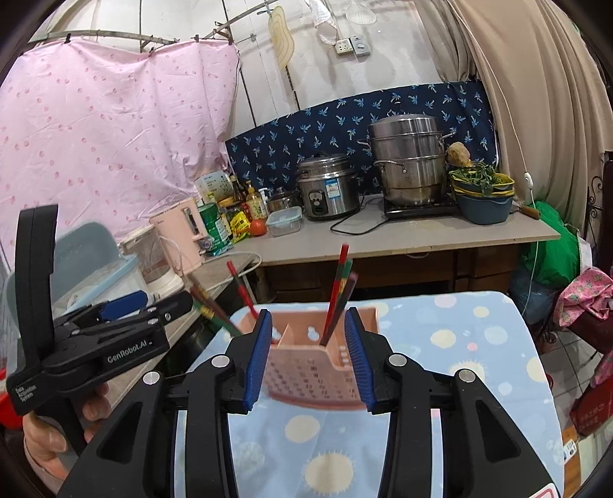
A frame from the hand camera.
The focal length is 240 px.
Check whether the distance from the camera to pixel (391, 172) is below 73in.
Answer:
yes
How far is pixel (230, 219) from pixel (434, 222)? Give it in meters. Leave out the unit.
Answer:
0.901
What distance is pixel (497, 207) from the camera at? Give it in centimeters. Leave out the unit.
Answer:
55.4
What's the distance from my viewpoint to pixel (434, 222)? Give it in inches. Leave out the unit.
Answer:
28.6
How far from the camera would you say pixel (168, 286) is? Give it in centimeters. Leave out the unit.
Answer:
64.2
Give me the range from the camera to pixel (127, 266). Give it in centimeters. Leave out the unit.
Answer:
42.0
